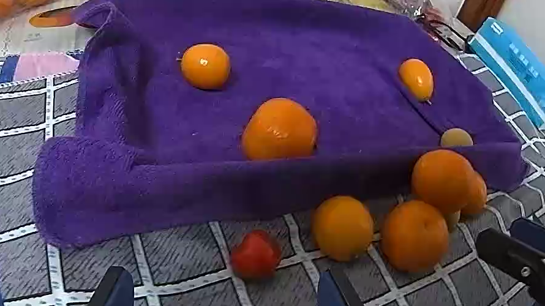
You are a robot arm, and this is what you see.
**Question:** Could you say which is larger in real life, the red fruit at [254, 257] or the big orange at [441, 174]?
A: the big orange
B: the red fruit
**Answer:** A

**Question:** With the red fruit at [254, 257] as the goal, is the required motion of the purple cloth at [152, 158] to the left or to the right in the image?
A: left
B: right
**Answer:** B

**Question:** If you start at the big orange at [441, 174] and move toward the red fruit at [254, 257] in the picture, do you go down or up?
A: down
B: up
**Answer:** A

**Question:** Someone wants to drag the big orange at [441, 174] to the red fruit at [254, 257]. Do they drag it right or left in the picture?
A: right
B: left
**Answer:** B

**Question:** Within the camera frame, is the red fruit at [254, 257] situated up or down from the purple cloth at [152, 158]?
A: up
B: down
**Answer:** B

